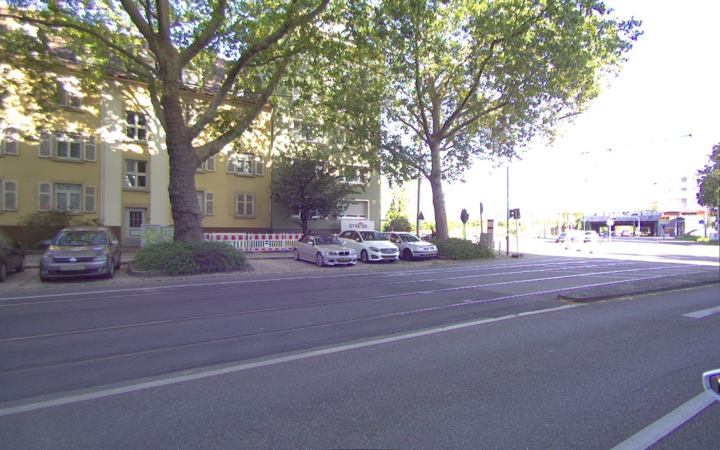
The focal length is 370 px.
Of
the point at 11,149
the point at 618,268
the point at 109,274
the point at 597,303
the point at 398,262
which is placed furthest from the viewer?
the point at 11,149

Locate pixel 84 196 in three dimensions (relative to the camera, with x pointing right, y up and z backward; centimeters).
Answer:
(-1646, 178, -2186)

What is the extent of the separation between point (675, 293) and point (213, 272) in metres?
13.2

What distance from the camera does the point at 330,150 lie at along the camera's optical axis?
30.3 meters

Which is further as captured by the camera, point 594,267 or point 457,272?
point 594,267

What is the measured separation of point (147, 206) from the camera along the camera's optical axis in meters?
23.6

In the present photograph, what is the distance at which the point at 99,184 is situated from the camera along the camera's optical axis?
22.2 metres

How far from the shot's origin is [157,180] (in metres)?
23.8

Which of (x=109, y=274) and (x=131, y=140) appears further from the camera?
(x=131, y=140)

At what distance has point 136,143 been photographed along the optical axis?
23204 mm

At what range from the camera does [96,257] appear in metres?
11.1

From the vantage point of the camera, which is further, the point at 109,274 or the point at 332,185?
the point at 332,185

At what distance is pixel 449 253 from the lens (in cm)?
1978

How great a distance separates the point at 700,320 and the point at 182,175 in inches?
594

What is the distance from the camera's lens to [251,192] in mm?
27267

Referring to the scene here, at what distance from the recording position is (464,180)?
2592 centimetres

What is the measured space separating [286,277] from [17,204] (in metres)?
19.5

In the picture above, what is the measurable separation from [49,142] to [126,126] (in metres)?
7.91

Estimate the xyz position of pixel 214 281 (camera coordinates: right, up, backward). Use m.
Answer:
(-3.88, -1.36, -9.68)

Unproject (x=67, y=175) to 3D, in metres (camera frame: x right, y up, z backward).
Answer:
(-17.16, 2.91, -21.47)

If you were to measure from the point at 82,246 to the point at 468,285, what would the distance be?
1124 cm

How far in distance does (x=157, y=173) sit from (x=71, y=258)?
14.6 m

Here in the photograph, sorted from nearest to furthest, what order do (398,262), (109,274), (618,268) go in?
(109,274), (618,268), (398,262)
